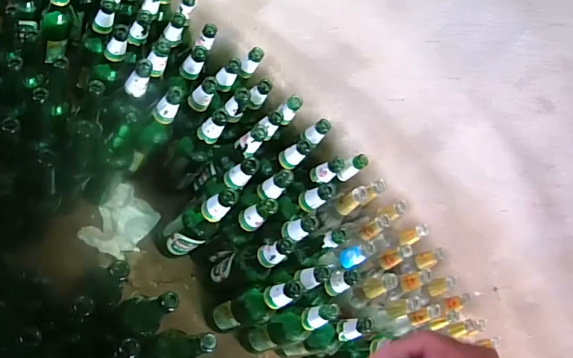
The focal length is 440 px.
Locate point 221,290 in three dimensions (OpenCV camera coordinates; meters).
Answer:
(-0.115, 0.203, 0.777)

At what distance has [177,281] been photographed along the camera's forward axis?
807mm

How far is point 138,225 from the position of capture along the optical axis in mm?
813

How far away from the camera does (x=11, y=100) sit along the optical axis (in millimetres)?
612

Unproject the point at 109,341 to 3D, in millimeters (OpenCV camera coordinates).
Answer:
(-241, 234, 552)

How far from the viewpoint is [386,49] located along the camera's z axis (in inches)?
30.71

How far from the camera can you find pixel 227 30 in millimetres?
902

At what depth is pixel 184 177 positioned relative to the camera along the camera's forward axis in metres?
0.813

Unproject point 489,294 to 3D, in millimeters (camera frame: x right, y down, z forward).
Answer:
(540, 268, 998)

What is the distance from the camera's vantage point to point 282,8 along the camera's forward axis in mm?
825

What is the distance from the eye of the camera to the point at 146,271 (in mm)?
784

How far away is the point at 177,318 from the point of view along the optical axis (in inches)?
31.06
